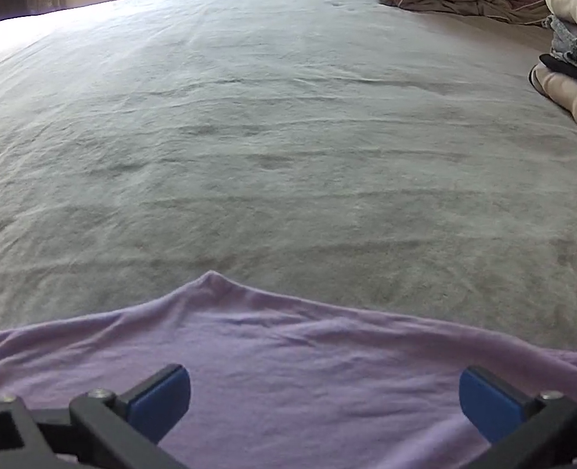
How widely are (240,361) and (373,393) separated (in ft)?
0.193

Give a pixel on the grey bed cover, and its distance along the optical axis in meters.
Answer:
(270, 118), 0.392 meters

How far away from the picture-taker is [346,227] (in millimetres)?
260

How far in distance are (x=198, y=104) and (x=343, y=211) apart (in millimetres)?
229

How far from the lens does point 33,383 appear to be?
0.168 meters

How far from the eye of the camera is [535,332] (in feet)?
0.624

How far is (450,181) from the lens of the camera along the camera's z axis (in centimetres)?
30.2

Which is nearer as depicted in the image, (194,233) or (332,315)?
(332,315)

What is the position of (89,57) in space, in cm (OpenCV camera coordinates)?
(-34.3, -30.6, 64.5)

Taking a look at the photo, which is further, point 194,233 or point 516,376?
point 194,233

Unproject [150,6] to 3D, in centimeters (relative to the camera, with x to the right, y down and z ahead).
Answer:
(-38.9, -63.3, 104.2)

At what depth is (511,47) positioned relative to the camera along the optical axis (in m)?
0.664

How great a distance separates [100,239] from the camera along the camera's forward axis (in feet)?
0.853

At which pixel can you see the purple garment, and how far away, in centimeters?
[329,380], 17.4 centimeters

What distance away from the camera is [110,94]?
0.471 metres

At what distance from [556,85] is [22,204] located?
0.574 metres

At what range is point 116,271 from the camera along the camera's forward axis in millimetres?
235

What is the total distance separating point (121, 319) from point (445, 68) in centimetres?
51.0

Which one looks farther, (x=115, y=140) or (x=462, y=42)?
(x=462, y=42)
